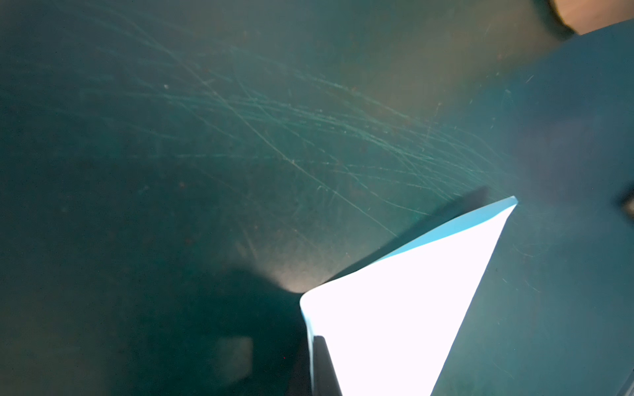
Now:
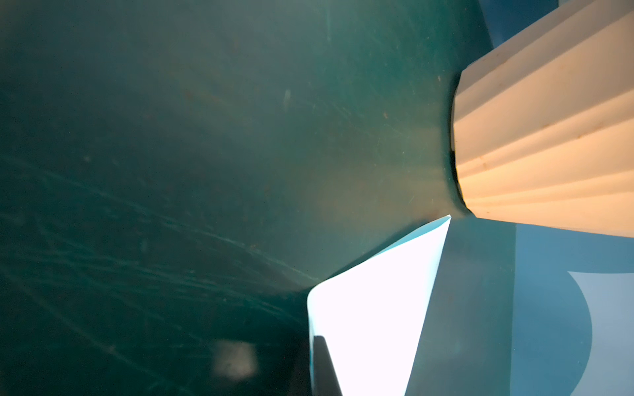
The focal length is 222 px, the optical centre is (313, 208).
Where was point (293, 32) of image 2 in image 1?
out of view
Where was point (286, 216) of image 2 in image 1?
[375, 60]
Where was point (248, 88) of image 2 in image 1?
out of view
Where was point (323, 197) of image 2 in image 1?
[401, 40]
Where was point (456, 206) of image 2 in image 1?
[548, 30]
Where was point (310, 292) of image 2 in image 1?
moved
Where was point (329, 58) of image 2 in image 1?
out of view
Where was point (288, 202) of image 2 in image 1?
[374, 48]
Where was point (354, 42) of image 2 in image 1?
out of view
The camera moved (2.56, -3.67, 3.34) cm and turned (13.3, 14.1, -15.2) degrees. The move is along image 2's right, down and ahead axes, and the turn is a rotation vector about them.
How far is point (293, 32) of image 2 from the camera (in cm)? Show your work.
Match in image 1: out of view, so can't triangulate
Depth ≈ 9.3 cm
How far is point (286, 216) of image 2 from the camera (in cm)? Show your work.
Match in image 1: (375, 60)
Lens distortion: small, but non-square pixels can throw off triangulation
Depth ≈ 9.1 cm
